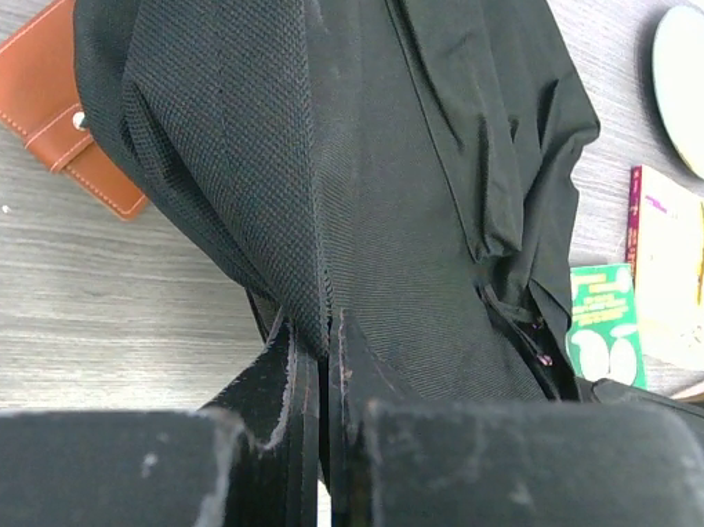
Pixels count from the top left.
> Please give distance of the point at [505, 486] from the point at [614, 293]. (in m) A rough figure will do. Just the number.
0.53
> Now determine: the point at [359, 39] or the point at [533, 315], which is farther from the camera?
point at [533, 315]
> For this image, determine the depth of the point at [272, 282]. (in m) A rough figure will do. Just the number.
0.13
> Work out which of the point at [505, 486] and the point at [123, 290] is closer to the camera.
point at [505, 486]
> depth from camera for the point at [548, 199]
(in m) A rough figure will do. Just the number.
0.45
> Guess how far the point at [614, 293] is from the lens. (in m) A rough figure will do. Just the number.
0.51
